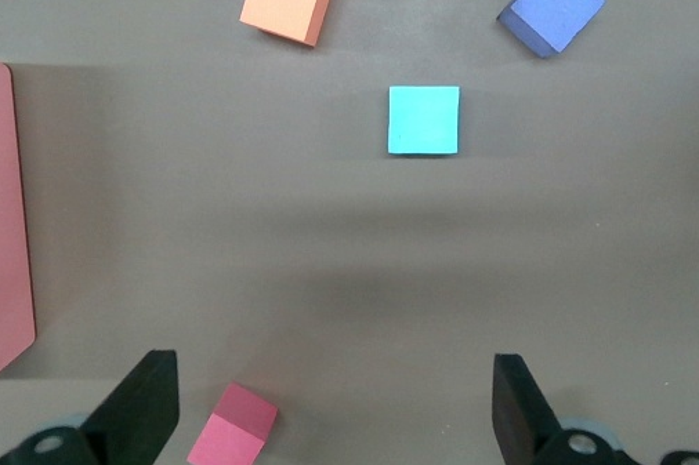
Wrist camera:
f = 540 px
How far is the block located at (556, 4) from where the picture was taken?
45.2 cm.

Could you work out how far sideways the hand must move to line up with the block located at (556, 4)?
My estimate is 16.6 cm right.

